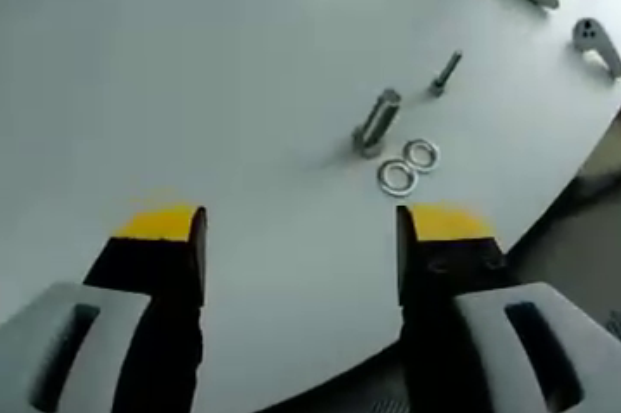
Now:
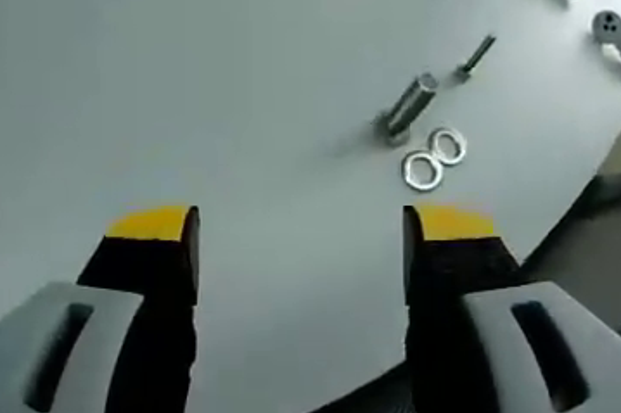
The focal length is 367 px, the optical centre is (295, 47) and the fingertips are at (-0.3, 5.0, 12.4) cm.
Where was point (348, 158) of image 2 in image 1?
[329, 170]
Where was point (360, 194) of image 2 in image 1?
[340, 200]
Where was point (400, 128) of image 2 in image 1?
[373, 141]
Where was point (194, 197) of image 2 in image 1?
[194, 205]
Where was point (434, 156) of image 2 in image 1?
[409, 165]
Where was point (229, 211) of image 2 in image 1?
[226, 220]
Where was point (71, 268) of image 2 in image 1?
[82, 270]
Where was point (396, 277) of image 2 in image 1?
[389, 277]
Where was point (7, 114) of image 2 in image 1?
[25, 139]
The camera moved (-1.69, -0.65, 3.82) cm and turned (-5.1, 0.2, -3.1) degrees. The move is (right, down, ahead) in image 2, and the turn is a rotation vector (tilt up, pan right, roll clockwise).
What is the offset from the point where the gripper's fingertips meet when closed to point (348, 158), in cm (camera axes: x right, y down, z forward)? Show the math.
Match in image 1: (329, 170)
Lens distortion: small
Without the rotation = (329, 170) rotated by (5.1, -0.2, 3.1) degrees = (321, 136)
Shift in x = 321 - 348 = -27 px
Pixels from centre = 321 - 295 = 26 px
Depth = (focal length * move right - pixels from centre * move ahead) / shift = (367 * (-1.69) - 26 * 3.82) / (-27) = (-620.23 - 99.32) / (-27) = -719.55 / (-27) = 26.6 cm
Right of the camera ~ 4.0 cm
Down from the camera ~ 8.3 cm
Offset = (right, down, depth) - fingertips = (4.0, 8.3, 26.6) - (-0.3, 5.0, 12.4) = (4.3, 3.3, 14.2) cm
Is that point where the fingertips would close? no
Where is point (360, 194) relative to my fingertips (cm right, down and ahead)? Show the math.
Match in image 1: (340, 200)
Lens distortion: small
Without the rotation = (340, 200) rotated by (5.1, -0.2, 3.1) degrees = (330, 165)
Shift in x = 330 - 360 = -30 px
Pixels from centre = 330 - 295 = 35 px
Depth = (focal length * move right - pixels from centre * move ahead) / shift = (367 * (-1.69) - 35 * 3.82) / (-30) = (-620.23 - 133.7) / (-30) = -753.93 / (-30) = 25.1 cm
Right of the camera ~ 4.7 cm
Down from the camera ~ 10.8 cm
Offset = (right, down, depth) - fingertips = (4.7, 10.8, 25.1) - (-0.3, 5.0, 12.4) = (5.0, 5.8, 12.7) cm
Is that point where the fingertips would close? no
